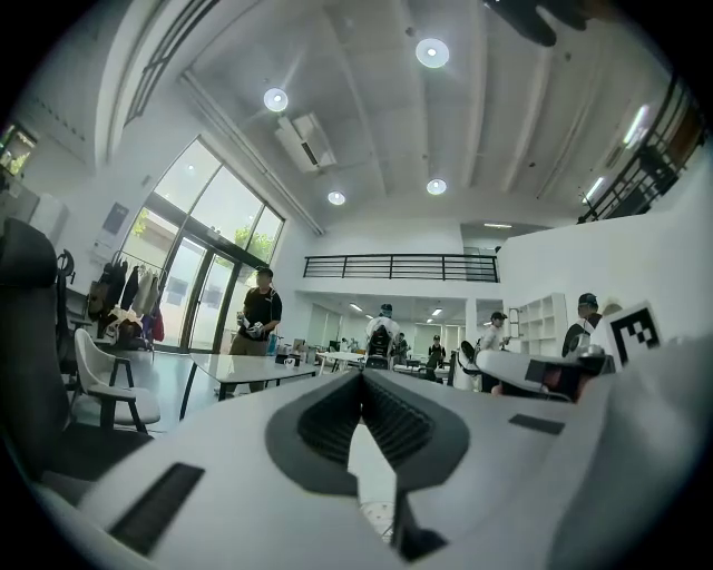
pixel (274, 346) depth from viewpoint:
343.7 cm
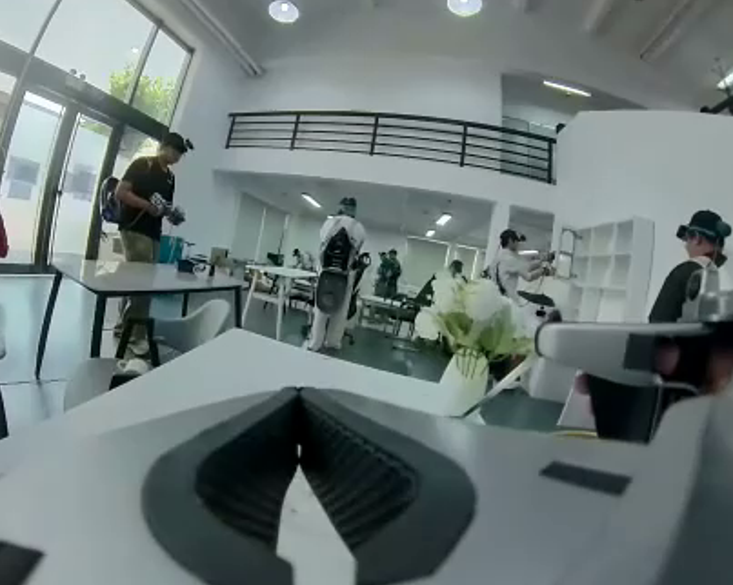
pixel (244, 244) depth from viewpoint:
641.6 cm
